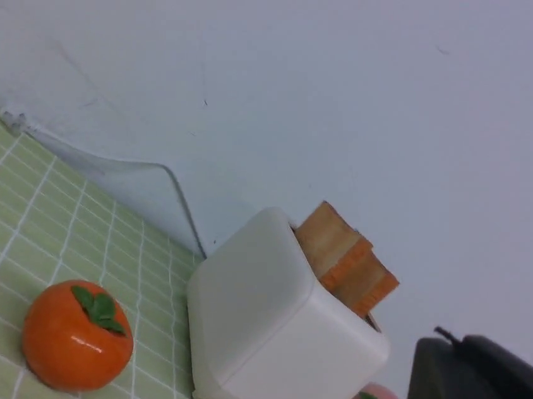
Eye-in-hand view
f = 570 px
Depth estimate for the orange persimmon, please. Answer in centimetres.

38.8cm

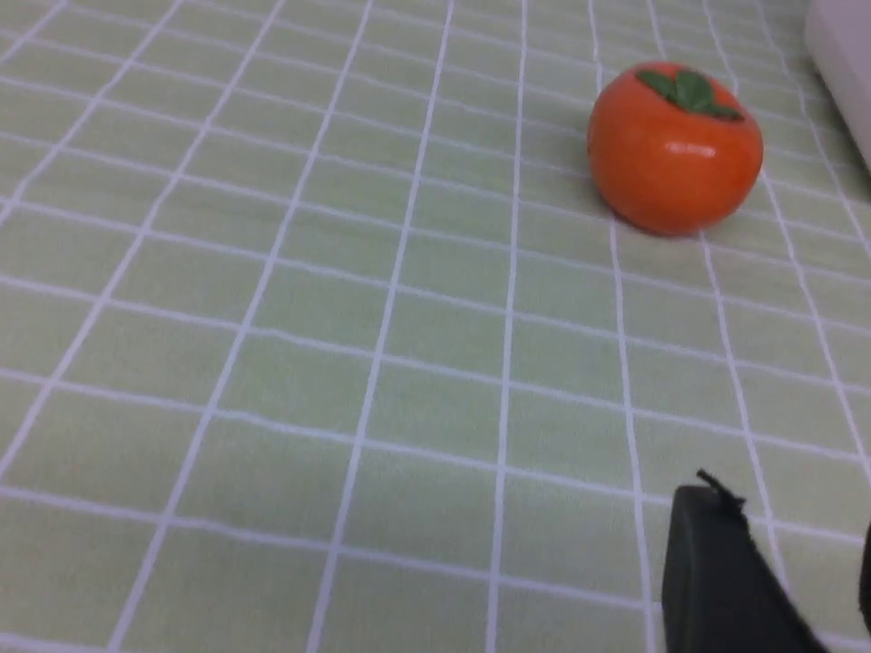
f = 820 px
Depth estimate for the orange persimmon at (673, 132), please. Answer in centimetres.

35.3cm

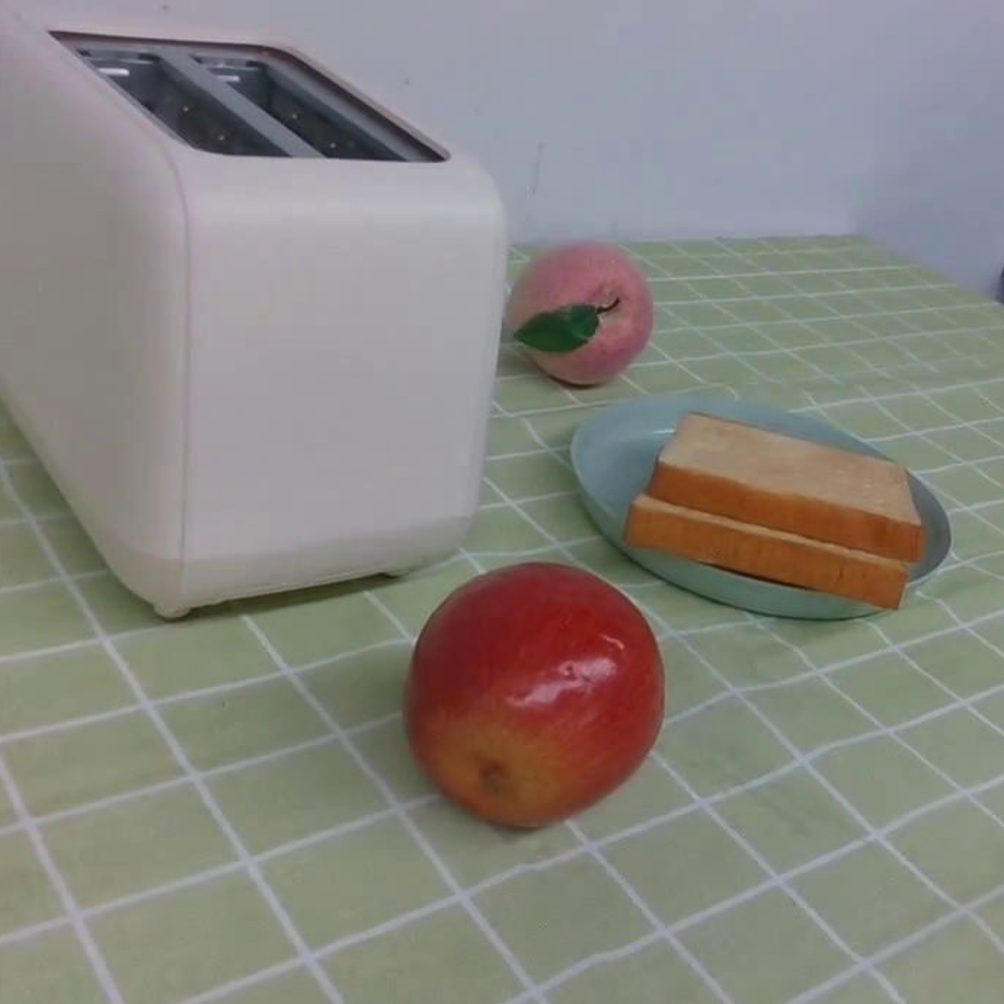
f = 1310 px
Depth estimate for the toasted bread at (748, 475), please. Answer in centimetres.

56.0cm

